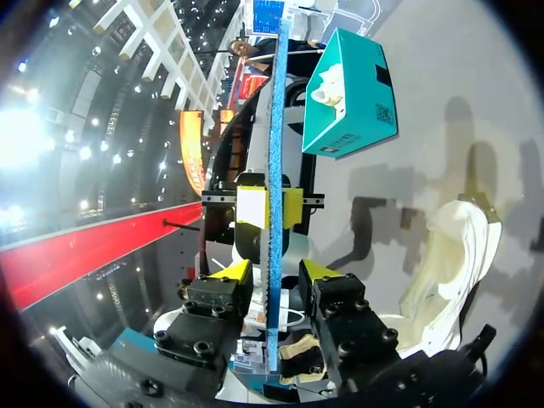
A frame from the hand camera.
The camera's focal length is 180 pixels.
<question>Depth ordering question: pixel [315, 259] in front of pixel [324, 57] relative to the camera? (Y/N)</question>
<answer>N.</answer>
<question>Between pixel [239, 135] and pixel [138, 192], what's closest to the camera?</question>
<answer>pixel [239, 135]</answer>
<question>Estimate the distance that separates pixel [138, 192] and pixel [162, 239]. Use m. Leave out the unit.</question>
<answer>2.01</answer>
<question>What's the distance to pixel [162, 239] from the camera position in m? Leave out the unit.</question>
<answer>5.77</answer>
